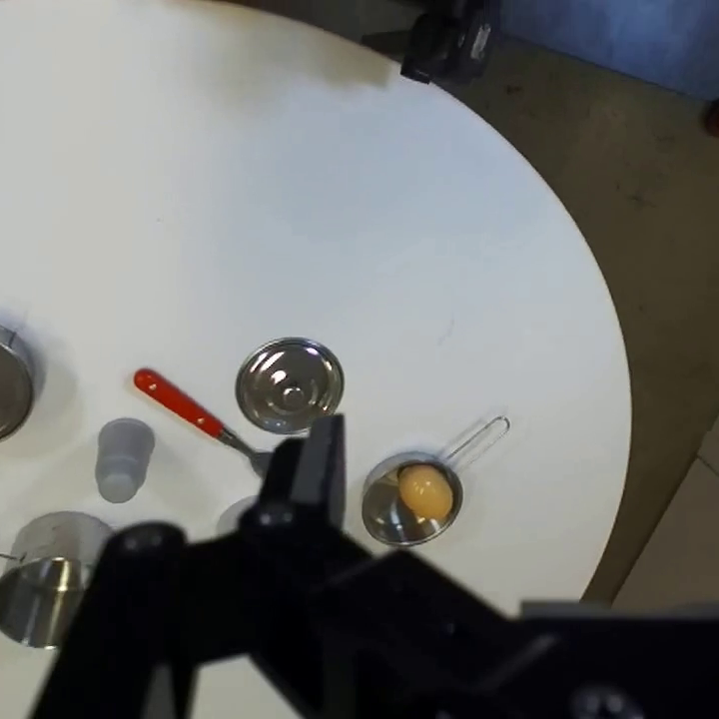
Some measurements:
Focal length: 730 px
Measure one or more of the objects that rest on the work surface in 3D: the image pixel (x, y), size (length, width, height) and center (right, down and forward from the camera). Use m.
gray plastic cup: [125, 444], [0.040, 0.035, 0.065], [-0.191, 0.081, 0.609] m

